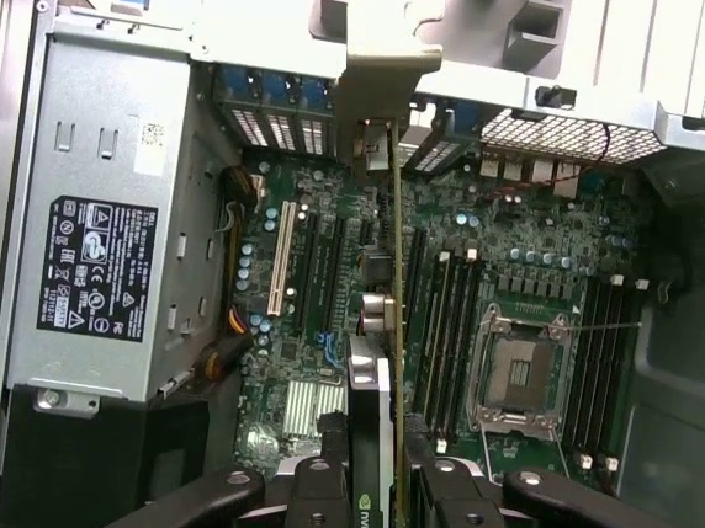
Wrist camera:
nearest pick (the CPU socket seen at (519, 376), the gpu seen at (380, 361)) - the gpu
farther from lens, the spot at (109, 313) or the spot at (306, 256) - the spot at (306, 256)
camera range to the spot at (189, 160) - 0.247 m
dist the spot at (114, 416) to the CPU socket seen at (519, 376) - 0.292 m
